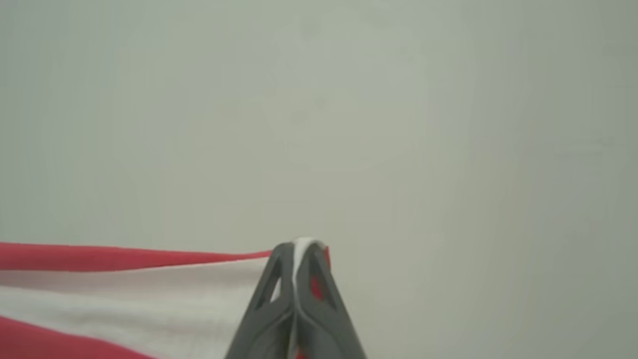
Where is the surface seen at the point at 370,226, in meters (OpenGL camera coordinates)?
(0.071, -0.065, -0.511)

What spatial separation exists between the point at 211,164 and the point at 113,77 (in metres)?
0.25

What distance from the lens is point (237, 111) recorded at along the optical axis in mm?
578

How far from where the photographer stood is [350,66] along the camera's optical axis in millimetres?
548

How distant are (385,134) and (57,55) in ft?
2.01

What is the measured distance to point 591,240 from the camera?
0.44 metres

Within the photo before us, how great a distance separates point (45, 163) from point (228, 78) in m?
0.39

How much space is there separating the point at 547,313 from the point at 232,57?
556mm

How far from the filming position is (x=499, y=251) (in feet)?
1.52

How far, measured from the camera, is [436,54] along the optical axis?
52.3 cm

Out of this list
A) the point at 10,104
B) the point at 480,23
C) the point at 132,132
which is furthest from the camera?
the point at 10,104

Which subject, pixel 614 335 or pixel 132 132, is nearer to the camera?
pixel 614 335

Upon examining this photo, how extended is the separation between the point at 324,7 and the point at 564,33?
0.31 meters

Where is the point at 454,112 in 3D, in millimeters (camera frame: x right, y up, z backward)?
(174, 85, -504)

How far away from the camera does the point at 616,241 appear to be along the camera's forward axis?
0.43 meters

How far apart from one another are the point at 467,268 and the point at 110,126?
23.89 inches

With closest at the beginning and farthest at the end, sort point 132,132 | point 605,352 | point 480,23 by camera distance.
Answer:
point 605,352
point 480,23
point 132,132

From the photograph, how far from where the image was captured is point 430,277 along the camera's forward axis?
480 millimetres

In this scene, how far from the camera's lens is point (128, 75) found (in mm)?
652

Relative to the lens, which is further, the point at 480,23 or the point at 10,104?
the point at 10,104

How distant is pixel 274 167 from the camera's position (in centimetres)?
55.6

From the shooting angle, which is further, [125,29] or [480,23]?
[125,29]

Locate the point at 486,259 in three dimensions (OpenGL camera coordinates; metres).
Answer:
(0.212, -0.100, -0.465)
